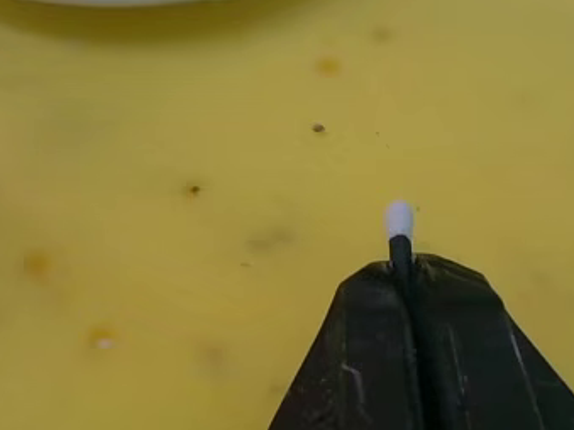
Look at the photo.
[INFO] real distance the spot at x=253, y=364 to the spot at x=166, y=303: 2 cm
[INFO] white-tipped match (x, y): x=400, y=226
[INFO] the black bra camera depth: No black bra visible
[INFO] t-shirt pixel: Can't see any t-shirt
